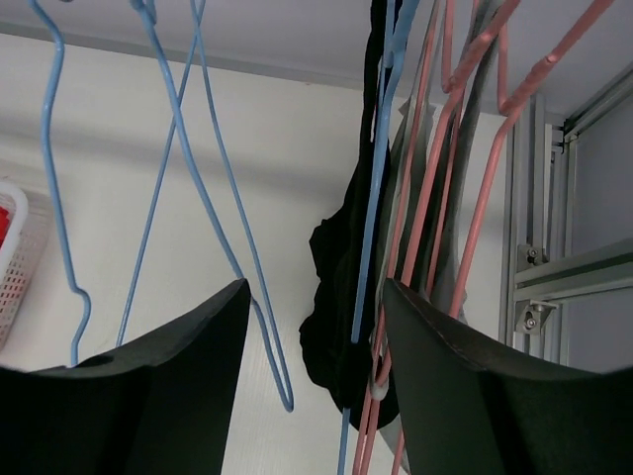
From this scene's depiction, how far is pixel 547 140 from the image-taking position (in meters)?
0.629

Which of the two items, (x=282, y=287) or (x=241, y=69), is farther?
(x=241, y=69)

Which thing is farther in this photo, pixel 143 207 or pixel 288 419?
pixel 143 207

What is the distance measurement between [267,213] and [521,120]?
42.3 centimetres

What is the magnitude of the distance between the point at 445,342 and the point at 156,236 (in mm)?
567

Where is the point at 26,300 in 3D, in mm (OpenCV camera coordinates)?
(-427, 84, 559)

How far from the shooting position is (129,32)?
652 millimetres

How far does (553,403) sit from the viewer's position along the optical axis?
0.150ft

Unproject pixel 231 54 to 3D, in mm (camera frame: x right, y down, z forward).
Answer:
(-147, -322, 659)

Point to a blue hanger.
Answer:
(374,198)

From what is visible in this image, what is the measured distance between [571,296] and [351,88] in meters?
0.446

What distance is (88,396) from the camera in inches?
1.88

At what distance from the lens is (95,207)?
1.950 feet

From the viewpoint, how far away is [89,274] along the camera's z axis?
56.8cm

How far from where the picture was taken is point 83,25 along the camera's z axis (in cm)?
66.0

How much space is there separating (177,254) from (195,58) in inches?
13.67

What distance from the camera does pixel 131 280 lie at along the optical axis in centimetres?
56.5

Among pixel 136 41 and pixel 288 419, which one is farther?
pixel 136 41
